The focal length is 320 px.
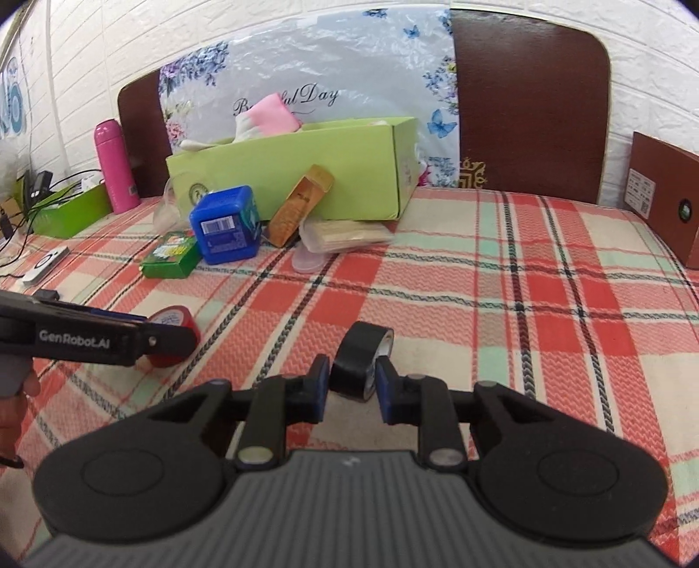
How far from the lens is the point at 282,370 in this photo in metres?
0.185

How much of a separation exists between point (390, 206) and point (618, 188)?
0.358 meters

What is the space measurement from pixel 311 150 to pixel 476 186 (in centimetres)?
23.8

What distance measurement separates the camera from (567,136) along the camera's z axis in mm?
316

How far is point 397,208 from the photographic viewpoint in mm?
288

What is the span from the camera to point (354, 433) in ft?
0.488

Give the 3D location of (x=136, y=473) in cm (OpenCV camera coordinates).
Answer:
(-4.0, 3.5, 4.3)

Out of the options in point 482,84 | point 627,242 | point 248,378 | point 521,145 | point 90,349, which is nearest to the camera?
point 90,349

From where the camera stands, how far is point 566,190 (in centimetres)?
35.4

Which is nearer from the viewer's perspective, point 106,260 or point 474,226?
point 474,226

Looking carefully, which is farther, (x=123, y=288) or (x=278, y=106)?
(x=278, y=106)

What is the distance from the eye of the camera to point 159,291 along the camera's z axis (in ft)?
0.885

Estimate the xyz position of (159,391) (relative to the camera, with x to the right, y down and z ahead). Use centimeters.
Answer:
(-12.1, 6.9, 17.2)

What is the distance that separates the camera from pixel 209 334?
0.215 m

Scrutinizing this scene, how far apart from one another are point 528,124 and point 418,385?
385 mm

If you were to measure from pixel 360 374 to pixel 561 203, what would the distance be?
34.7cm

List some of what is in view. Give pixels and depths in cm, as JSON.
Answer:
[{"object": "black tape roll", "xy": [361, 361], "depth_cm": 13.1}]

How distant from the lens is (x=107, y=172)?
0.486m
